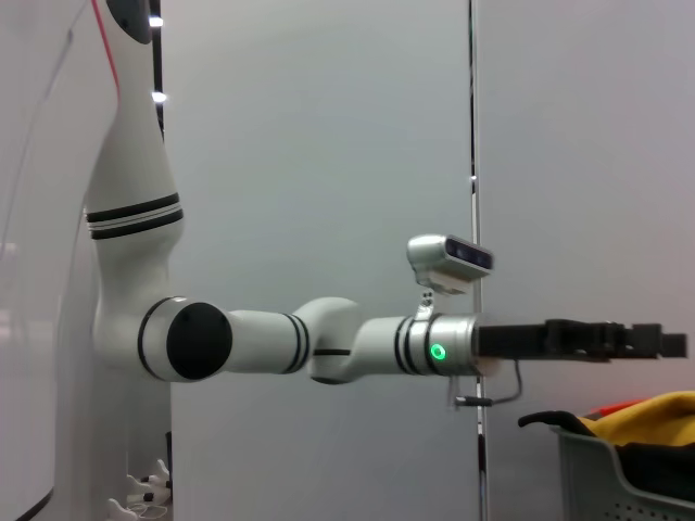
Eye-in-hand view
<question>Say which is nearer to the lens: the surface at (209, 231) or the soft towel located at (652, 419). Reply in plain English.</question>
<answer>Of the soft towel located at (652, 419) and the surface at (209, 231), the one nearer the lens is the soft towel located at (652, 419).</answer>
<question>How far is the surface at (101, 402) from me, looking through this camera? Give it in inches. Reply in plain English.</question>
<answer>The surface at (101, 402) sits 98.7 inches from the camera.</answer>
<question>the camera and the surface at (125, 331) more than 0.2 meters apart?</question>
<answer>Yes</answer>
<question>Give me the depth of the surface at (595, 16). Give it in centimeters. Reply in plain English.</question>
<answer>The surface at (595, 16) appears at a camera distance of 76.7 centimeters.</answer>
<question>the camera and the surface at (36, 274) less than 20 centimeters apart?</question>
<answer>No</answer>
